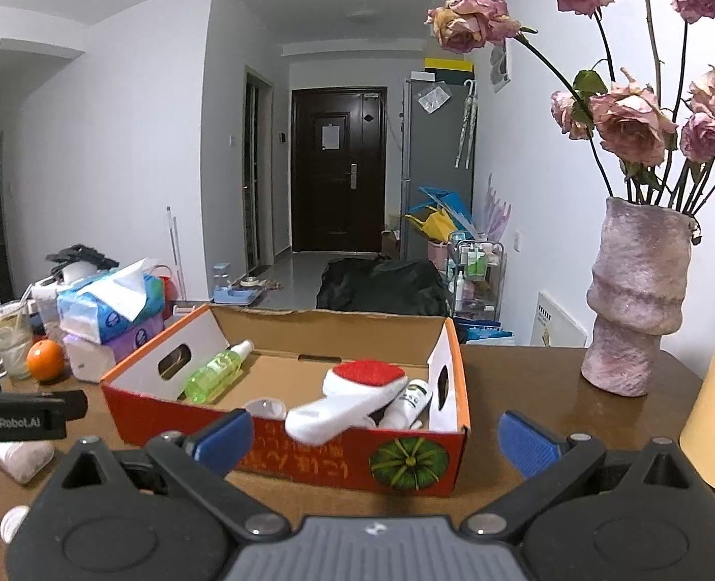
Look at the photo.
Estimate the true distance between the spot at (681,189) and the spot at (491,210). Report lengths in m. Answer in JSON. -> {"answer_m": 1.98}
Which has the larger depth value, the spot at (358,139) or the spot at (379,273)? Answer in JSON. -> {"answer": "spot at (358,139)"}
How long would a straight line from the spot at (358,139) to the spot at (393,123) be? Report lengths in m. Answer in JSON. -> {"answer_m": 0.48}
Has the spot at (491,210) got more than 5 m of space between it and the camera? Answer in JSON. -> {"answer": false}
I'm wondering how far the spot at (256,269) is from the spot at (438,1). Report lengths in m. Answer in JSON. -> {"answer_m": 3.17}
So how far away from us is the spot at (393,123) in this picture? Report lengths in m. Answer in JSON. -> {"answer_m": 4.30}
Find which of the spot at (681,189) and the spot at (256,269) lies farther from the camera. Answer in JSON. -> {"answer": "spot at (256,269)"}
